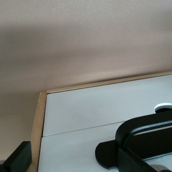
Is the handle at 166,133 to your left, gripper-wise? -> nope
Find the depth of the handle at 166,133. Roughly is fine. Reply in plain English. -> It's about 15cm away.
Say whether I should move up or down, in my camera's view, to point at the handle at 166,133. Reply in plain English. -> Shift up.
